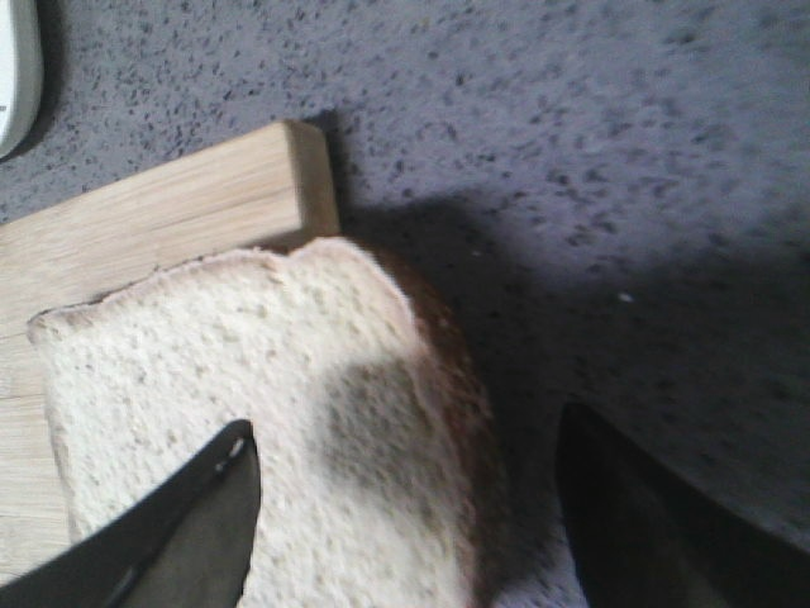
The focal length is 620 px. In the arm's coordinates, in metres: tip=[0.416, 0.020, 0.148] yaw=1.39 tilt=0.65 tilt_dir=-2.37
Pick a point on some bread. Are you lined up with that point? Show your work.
Bread: pixel (305, 342)
Where the gripper would land, going straight down: (446, 447)
Offset right in the image ≈ -0.034 m
Offset up in the image ≈ 0.020 m
Image right, in the arm's axes = (cos(yaw), sin(yaw)) = (cos(1.39), sin(1.39)) = (0.180, 0.984)
Image up, in the arm's axes = (-sin(yaw), cos(yaw)) = (-0.984, 0.180)
Move = offset right · image right + offset up · image up = -0.034 · (0.180, 0.984) + 0.020 · (-0.984, 0.180) = (-0.026, -0.030) m
Goal = tip + move = (0.416, 0.020) + (-0.026, -0.030) = (0.390, -0.010) m
Distance to move = √((-0.026)² + (-0.030)²) = 0.040 m
Lined up (within 0.02 m)? 0.040 ≥ 0.02, so no
